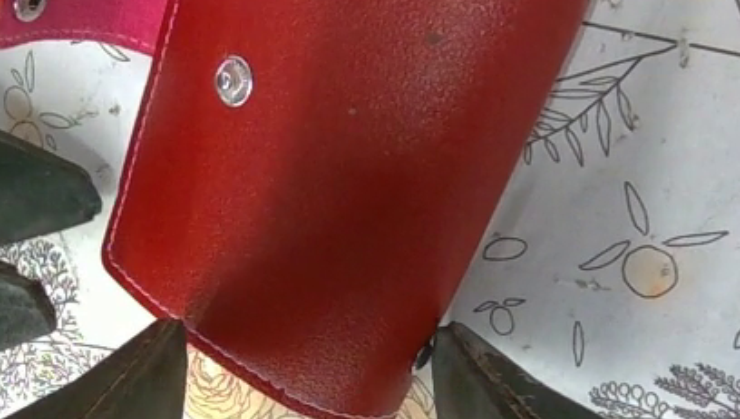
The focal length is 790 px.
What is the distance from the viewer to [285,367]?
0.471ft

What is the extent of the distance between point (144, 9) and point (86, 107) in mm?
38

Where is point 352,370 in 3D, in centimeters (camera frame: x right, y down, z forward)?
(-0.3, 2.9, 14.2)

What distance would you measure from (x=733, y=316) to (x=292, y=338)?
2.98 inches

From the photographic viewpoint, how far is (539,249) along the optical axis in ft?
0.48

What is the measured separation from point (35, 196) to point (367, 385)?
92 mm

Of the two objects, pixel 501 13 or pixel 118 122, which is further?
pixel 118 122

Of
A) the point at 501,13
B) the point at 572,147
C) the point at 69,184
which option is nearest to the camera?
the point at 501,13

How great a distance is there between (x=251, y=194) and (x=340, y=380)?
0.04m

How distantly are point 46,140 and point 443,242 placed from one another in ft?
0.37

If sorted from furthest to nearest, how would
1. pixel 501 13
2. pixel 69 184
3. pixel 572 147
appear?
pixel 69 184 > pixel 572 147 > pixel 501 13

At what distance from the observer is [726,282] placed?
136 millimetres

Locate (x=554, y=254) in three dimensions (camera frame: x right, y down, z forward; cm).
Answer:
(3.3, 0.8, 14.7)

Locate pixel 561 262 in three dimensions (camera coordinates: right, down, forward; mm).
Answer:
(35, 10, 147)

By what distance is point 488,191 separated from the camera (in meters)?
0.14

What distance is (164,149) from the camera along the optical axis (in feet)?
0.49

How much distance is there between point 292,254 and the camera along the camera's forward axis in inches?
5.44

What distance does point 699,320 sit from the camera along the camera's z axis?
0.454 feet

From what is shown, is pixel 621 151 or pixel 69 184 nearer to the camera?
pixel 621 151

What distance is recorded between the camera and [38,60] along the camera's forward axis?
0.19 metres

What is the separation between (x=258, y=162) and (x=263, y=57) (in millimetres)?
18

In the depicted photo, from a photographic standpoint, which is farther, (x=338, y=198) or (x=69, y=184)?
(x=69, y=184)

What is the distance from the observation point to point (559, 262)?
0.15 metres
